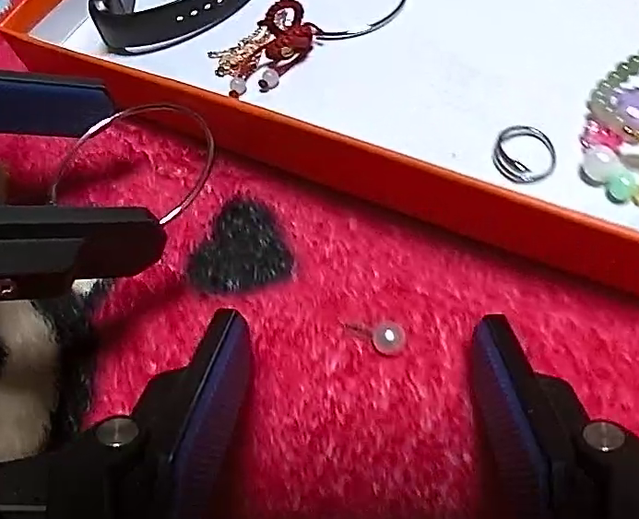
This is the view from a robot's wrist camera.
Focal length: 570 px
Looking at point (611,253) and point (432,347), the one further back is point (432,347).
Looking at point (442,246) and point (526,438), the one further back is point (442,246).
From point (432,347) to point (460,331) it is 0.008 m.
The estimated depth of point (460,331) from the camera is 0.137 m.
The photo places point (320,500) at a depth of 0.123 m.
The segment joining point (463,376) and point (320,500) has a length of 0.045 m.
